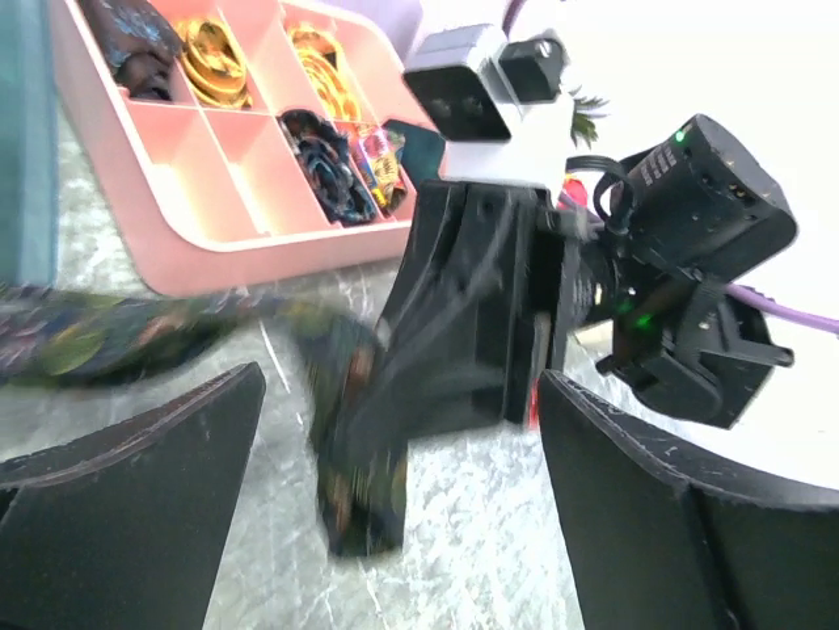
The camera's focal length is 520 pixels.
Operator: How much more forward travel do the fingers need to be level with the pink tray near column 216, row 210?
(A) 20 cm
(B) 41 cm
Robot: (A)
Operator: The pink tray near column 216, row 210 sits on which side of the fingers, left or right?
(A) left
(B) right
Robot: (A)
